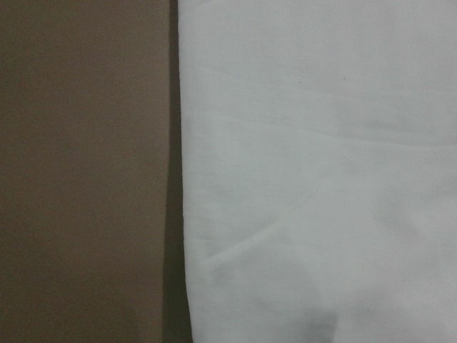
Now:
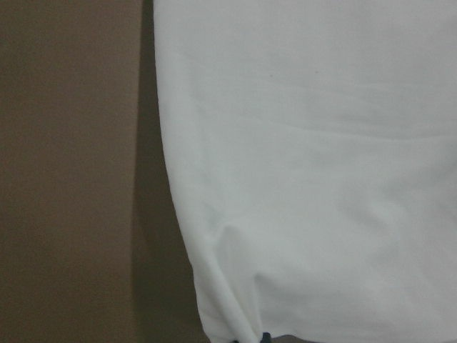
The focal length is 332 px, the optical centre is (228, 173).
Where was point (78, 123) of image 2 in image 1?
[102, 131]
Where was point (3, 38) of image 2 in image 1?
[25, 40]
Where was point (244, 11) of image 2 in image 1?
[271, 15]
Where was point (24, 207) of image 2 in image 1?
[46, 218]
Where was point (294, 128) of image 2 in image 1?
[323, 137]
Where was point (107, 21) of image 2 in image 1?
[132, 23]
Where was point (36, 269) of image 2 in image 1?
[58, 284]
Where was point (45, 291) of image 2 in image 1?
[67, 308]
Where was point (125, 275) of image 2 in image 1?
[150, 290]
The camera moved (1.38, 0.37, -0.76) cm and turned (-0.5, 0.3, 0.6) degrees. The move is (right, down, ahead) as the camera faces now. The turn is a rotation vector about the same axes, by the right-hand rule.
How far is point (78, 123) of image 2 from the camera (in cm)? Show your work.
Match in image 1: (102, 131)
Lens distortion: small
With the camera's turn undone = (102, 131) rotated by (0.5, -0.3, -0.6) degrees = (99, 129)
Shift in x = 99 − 78 = 21 px
Pixels from centre = 99 − 228 = -129 px
Depth = (focal length × move right − pixels from centre × move ahead) / shift = (332 × 1.38 − (-129) × (-0.76)) / 21 = (458.16 − 98.04) / 21 = 360.12 / 21 = 17.1 cm
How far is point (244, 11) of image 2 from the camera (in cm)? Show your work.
Match in image 1: (271, 15)
Lens distortion: small
With the camera's turn undone = (271, 15) rotated by (0.5, -0.3, -0.6) degrees = (268, 11)
Shift in x = 268 − 244 = 24 px
Pixels from centre = 268 − 228 = 40 px
Depth = (focal length × move right − pixels from centre × move ahead) / shift = (332 × 1.38 − 40 × (-0.76)) / 24 = (458.16 − (-30.4)) / 24 = 488.56 / 24 = 20.4 cm
